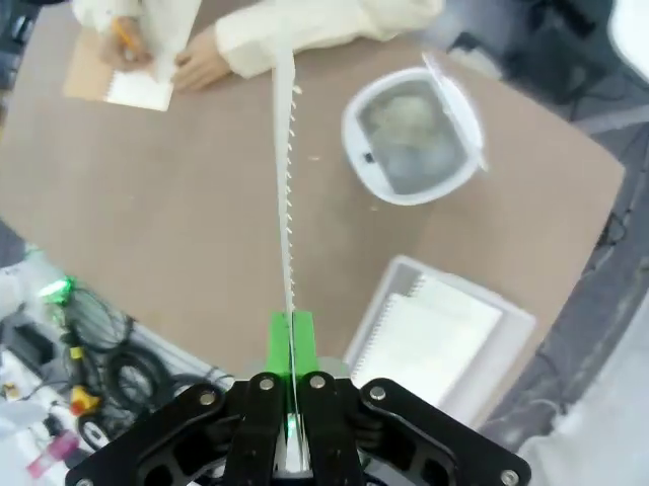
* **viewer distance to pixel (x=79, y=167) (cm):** 57.0
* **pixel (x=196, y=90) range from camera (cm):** 50.7
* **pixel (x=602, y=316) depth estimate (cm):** 130.7
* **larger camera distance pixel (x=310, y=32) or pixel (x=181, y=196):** pixel (x=181, y=196)
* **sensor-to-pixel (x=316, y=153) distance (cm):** 50.1
